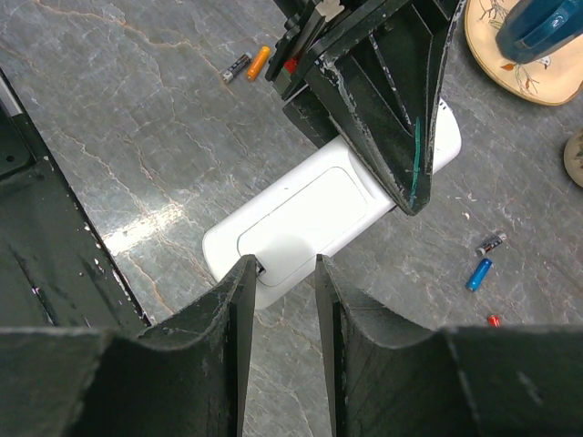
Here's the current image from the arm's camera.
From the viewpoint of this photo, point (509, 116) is 46.6cm away.
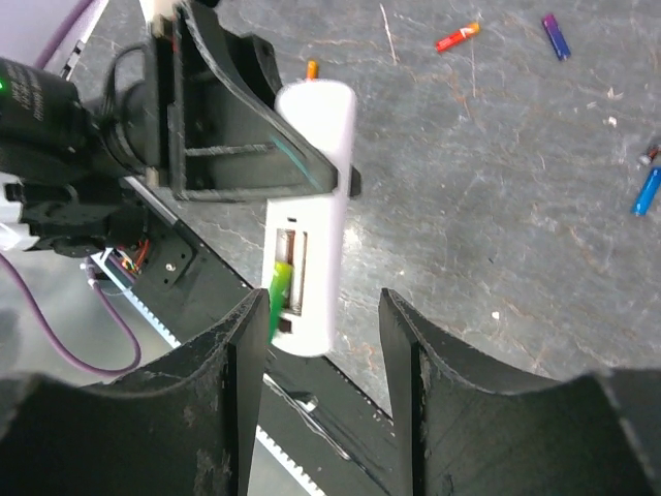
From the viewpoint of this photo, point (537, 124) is 37.8cm away.
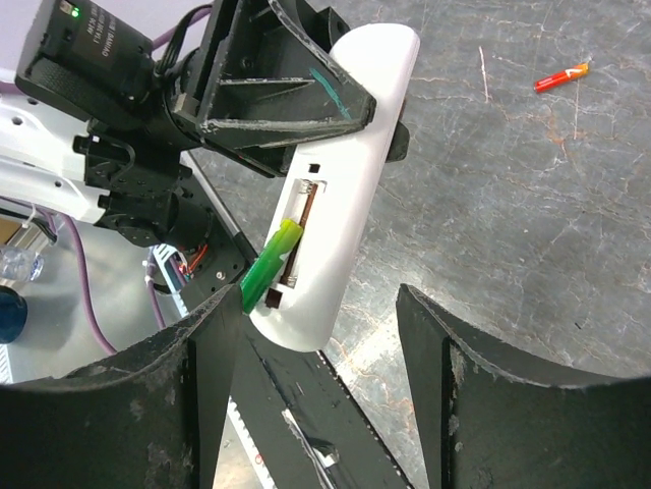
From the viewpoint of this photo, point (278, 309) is 16.3cm away.
